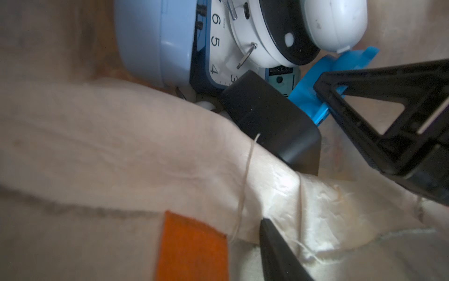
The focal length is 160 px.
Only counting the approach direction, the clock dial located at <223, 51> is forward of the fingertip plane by fifteen centimetres.
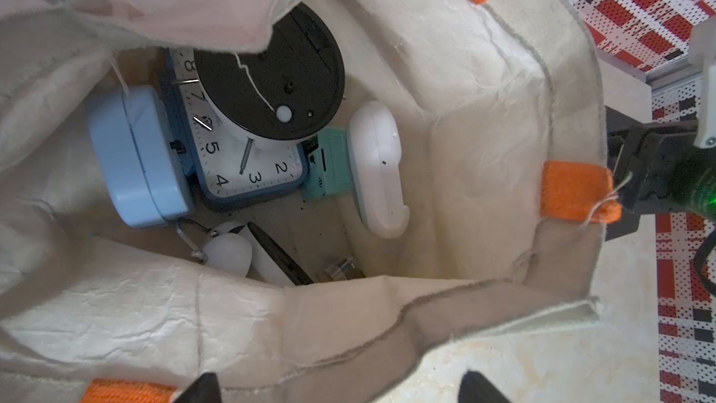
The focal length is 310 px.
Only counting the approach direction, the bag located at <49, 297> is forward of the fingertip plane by six centimetres.
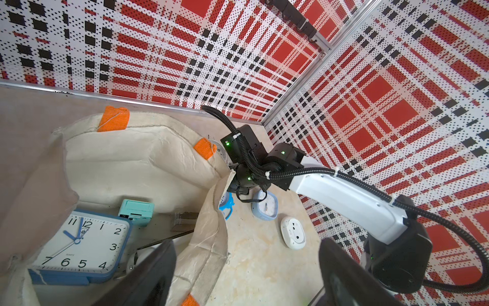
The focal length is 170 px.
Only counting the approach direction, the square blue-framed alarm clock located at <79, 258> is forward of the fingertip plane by twelve centimetres.
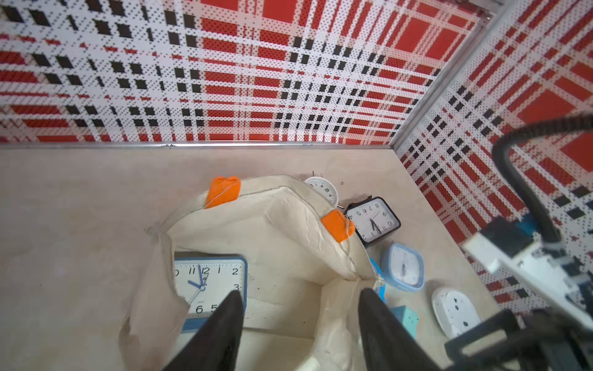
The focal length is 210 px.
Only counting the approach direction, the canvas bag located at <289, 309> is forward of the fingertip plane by nineteen centimetres.
